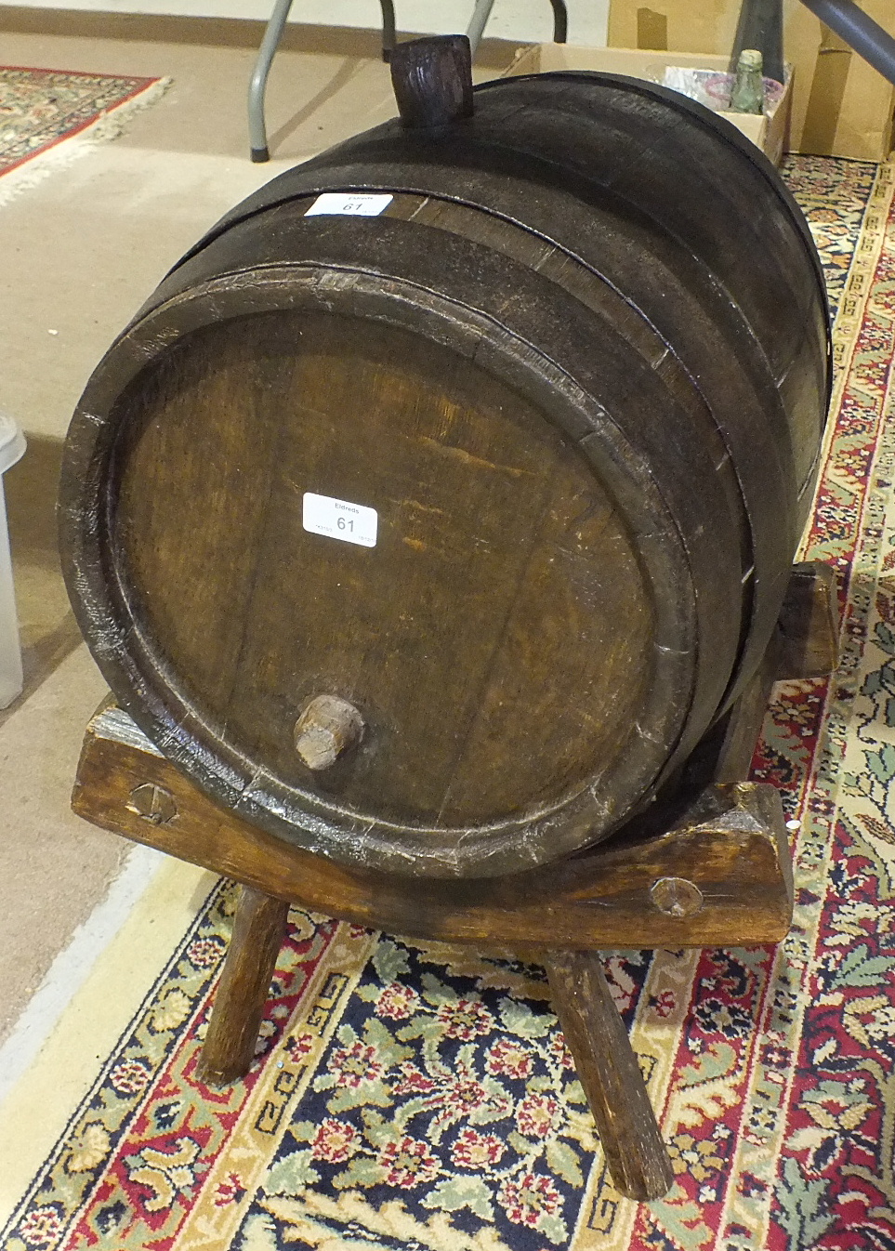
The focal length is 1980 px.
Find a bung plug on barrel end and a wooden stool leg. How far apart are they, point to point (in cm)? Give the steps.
Bung plug on barrel end: pixel (432, 82), depth ≈ 120.6 cm
Wooden stool leg: pixel (610, 1073), depth ≈ 129.8 cm
Gap in the image plane ≈ 63.5 cm
Depth gap = 129.8 - 120.6 = 9.2 cm
Total distance = √(gap in the image plane² + depth gap²) = √(63.5² + 9.2²) = 64.2 cm
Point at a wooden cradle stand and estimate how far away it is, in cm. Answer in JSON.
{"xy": [530, 915], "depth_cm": 125.7}
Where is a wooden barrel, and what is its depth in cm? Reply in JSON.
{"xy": [455, 473], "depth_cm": 111.0}
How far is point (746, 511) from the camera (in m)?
1.145
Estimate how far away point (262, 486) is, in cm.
115.8
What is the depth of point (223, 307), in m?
1.086
